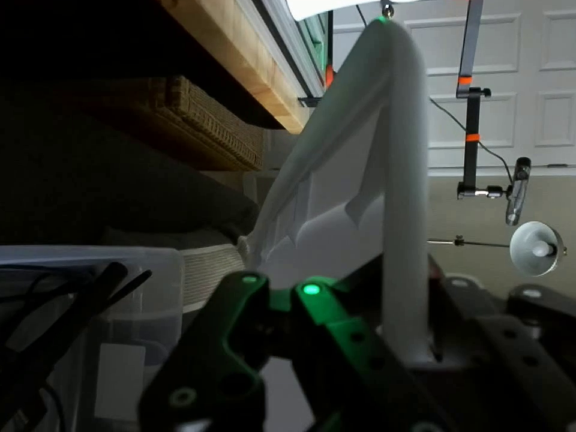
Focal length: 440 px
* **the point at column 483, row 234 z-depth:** 2.5 m
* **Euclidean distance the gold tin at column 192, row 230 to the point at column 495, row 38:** not in view
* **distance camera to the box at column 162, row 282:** 0.6 m
